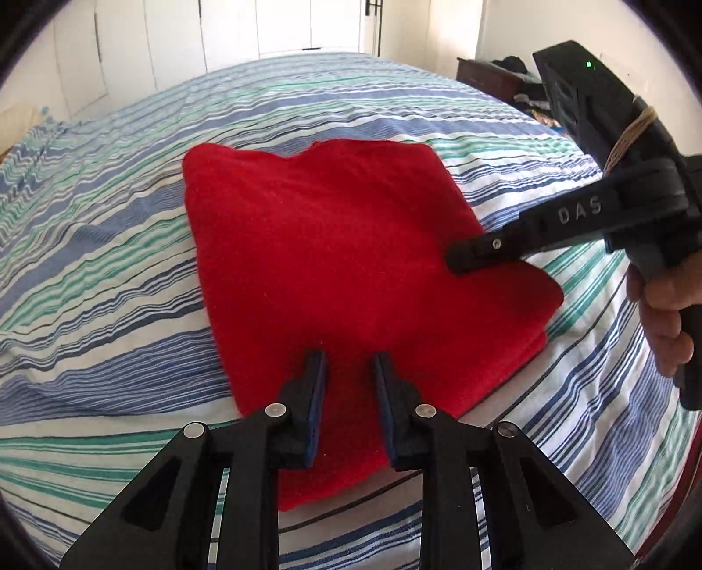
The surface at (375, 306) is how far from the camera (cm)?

14.4

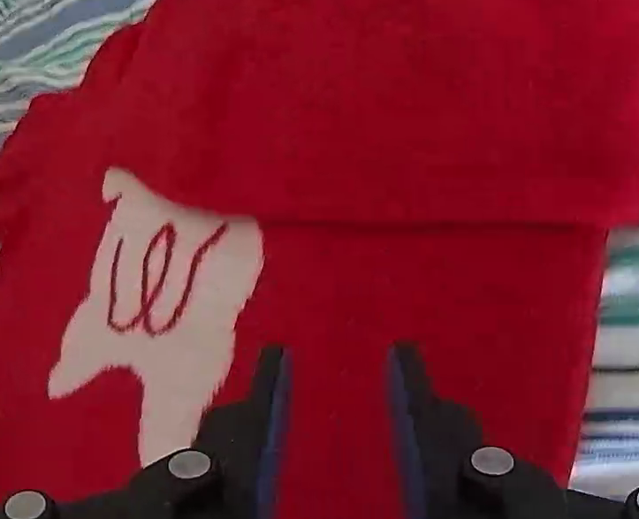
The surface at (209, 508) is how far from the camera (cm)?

7.3

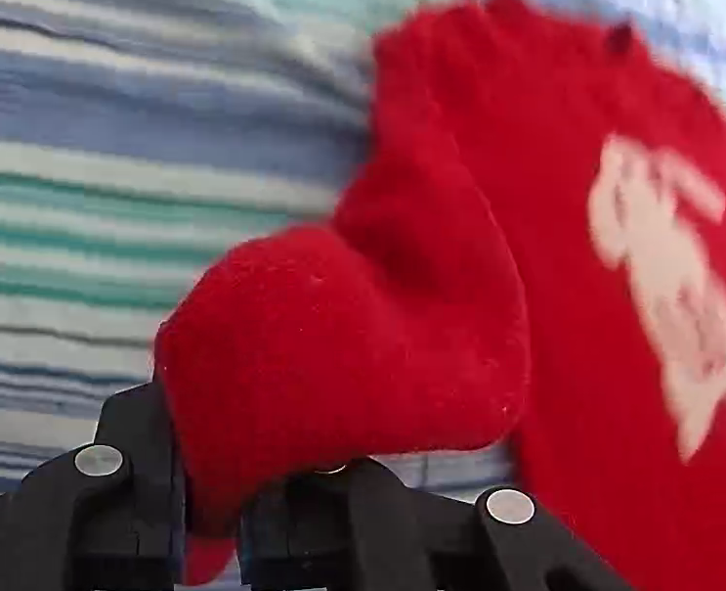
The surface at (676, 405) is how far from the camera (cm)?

29.1

